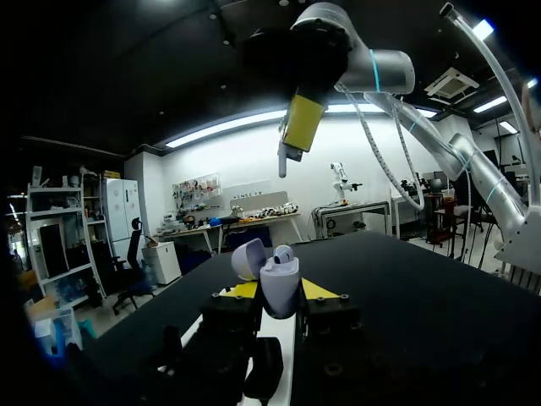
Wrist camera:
Which of the case at x=281, y=277 and pixel x=413, y=288 is the camera farther from? pixel x=413, y=288
Does the camera see pixel x=191, y=96 at a greater distance than pixel x=294, y=282? True or false? true
Work out how far pixel x=265, y=179 is from the camera's viewpoint. (Unit: m) 3.16 meters
How much distance separates the camera from pixel x=419, y=173 in m? 2.82 meters
what depth is pixel x=210, y=179 at
(Unit: m) 3.19 meters
Measure how far pixel x=191, y=96 and the case at x=281, y=277 are from each other. (Unit: m) 3.77 meters
Based on this photo, what's the distance between pixel x=210, y=179 and pixel x=294, y=282 in m? 3.47 meters
